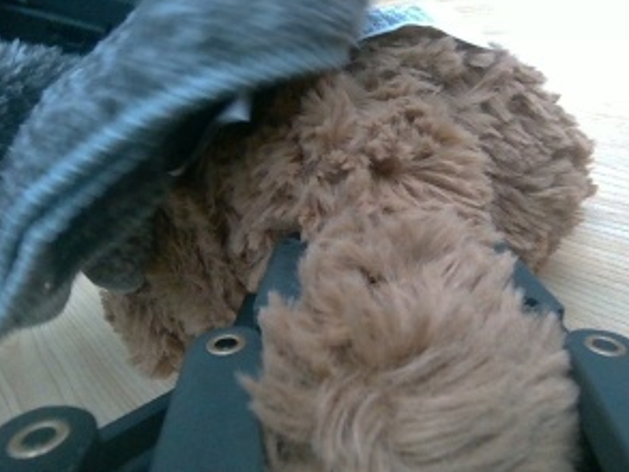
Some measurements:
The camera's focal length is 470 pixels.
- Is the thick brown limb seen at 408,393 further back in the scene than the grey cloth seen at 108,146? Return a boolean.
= False
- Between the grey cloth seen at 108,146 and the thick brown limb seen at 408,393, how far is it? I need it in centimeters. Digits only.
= 6.9
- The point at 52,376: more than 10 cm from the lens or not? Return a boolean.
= True
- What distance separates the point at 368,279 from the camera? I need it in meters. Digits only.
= 0.077
